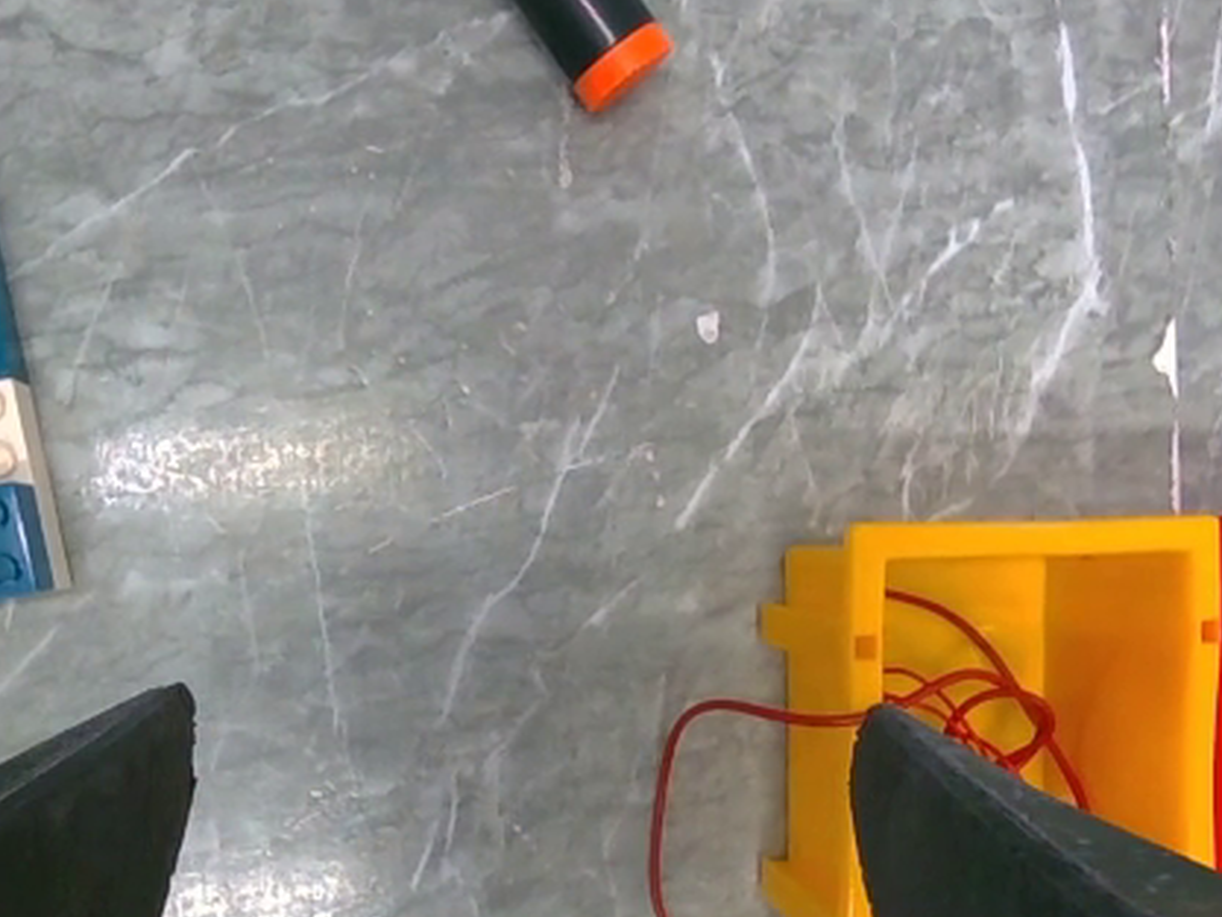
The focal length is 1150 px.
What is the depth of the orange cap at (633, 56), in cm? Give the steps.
Real size ≈ 3.1 cm
Endpoints: (583, 100), (663, 32)
Size in the image = √((663 - 583)² + (100 - 32)²) = 105 px
Distance from the camera = focal length · real size / size in the image = 1150 · 3.1 / 105 = 34.0 cm
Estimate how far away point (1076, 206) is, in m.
0.411
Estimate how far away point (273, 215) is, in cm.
36.3
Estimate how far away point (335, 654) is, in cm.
37.5
